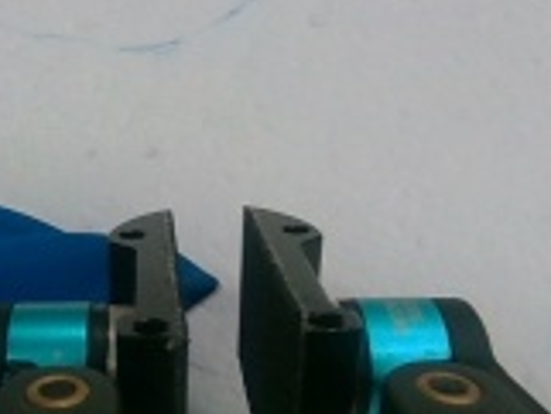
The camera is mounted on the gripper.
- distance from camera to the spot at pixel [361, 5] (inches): 6.9
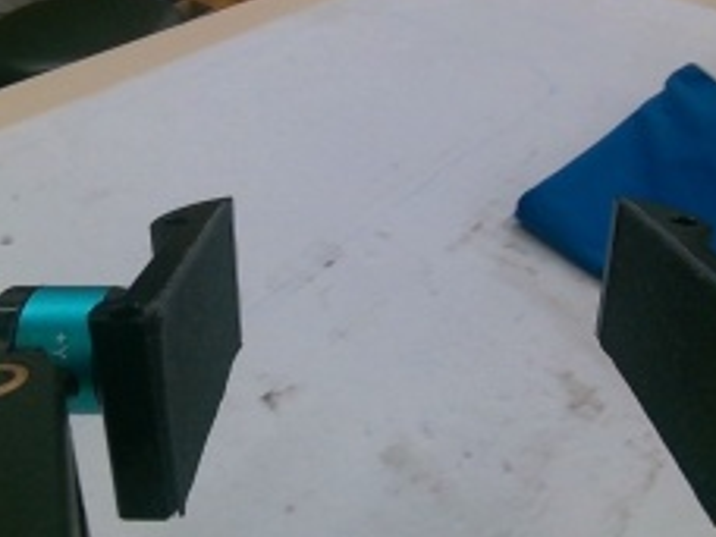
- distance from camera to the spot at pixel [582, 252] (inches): 12.2
